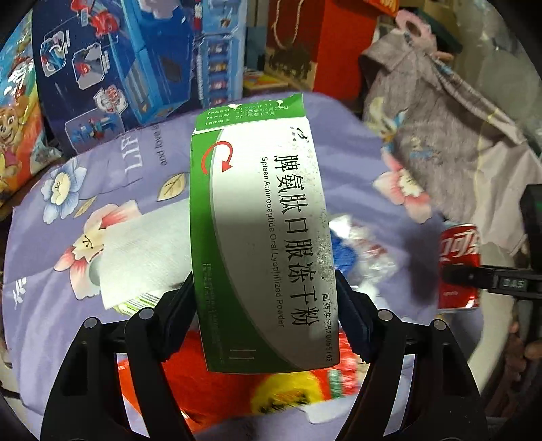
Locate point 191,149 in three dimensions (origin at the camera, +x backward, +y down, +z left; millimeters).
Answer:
(-111, -41, 42)

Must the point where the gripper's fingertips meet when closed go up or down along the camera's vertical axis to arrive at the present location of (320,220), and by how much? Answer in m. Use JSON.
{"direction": "up", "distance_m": 0.035}

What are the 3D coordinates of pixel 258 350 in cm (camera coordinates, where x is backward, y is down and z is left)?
(-8.9, 6.4, 0.3)

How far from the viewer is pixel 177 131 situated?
331 mm

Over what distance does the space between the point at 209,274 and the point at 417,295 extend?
276mm

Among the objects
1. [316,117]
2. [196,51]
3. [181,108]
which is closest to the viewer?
[196,51]

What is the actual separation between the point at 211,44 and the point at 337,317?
0.427 metres

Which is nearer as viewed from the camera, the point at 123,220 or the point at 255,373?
the point at 255,373

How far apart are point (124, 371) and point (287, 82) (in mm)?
797

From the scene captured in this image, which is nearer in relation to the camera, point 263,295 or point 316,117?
point 263,295

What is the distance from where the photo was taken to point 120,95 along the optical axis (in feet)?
0.863

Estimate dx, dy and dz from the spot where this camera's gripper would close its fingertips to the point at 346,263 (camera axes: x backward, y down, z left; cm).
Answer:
(-5.0, 0.5, -7.6)

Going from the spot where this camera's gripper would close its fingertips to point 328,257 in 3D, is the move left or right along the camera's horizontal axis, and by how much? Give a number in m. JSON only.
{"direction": "right", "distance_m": 0.030}

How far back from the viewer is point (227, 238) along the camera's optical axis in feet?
0.331

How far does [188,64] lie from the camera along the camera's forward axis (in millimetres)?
283

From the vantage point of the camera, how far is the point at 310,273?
0.094 meters

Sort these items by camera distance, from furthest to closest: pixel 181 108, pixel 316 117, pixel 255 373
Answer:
pixel 316 117 → pixel 181 108 → pixel 255 373

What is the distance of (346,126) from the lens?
38.9cm

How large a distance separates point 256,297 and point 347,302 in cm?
4.3

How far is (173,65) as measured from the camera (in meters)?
0.271

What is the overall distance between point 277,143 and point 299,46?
0.599 m

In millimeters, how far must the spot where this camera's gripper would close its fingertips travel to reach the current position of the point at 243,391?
116

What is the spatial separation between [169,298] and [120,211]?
8.39 inches

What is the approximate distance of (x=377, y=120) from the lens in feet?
1.619

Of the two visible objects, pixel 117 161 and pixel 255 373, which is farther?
pixel 117 161

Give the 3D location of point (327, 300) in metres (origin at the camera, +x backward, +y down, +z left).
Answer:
(-0.091, 0.038, -0.030)

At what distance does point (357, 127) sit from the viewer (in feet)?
1.271
